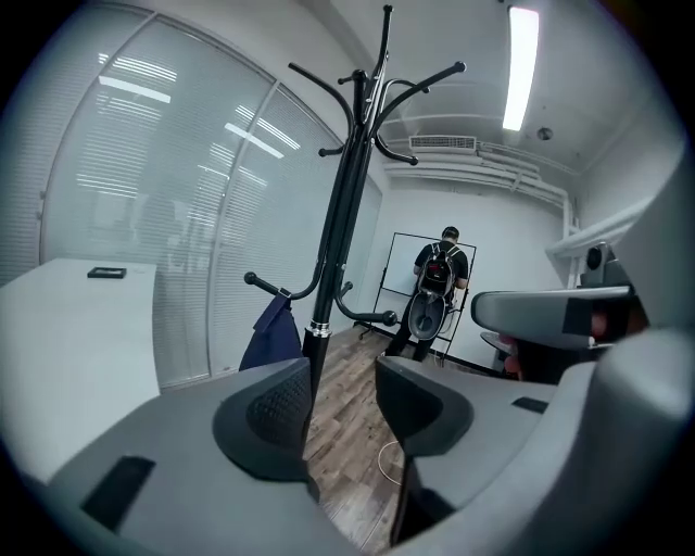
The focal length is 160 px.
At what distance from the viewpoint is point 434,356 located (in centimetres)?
201.6

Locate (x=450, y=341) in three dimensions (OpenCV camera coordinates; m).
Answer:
(1.448, 0.864, 1.914)

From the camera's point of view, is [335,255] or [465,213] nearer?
[335,255]

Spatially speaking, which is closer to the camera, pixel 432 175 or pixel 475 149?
pixel 475 149

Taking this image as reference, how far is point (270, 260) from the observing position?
118.7 centimetres

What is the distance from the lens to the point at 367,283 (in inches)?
103.45

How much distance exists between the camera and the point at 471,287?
1.855 m

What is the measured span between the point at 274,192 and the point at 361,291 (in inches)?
78.02

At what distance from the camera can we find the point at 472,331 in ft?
5.852

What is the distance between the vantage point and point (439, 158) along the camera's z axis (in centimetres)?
167.8

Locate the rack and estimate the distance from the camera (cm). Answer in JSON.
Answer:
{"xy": [345, 216], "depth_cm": 26.2}

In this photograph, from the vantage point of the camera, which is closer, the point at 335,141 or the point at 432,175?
the point at 335,141

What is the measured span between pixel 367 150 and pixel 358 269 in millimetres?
2184

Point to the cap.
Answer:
(272, 337)

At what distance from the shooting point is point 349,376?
57.29 inches

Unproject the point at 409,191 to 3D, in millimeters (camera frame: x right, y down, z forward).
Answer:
(1051, -1374, 2313)

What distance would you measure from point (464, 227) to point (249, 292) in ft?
8.659

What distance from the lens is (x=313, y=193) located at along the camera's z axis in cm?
134.3

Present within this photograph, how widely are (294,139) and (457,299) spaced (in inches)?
96.65
